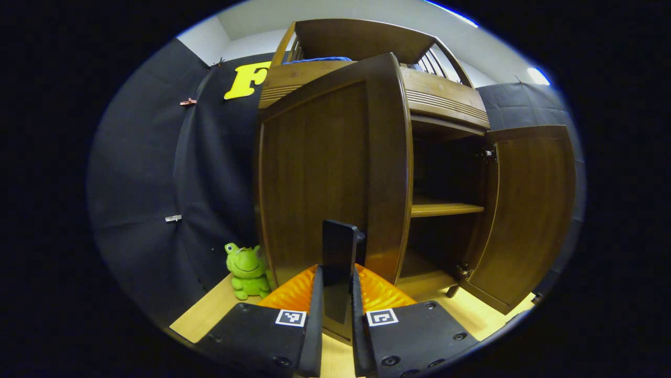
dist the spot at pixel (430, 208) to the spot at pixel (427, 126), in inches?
8.4in
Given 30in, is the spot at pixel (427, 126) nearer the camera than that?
yes
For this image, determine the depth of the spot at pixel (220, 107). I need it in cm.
64.2cm
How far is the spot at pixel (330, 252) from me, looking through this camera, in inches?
4.8in
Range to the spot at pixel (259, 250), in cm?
46.4cm
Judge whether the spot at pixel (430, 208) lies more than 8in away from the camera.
yes
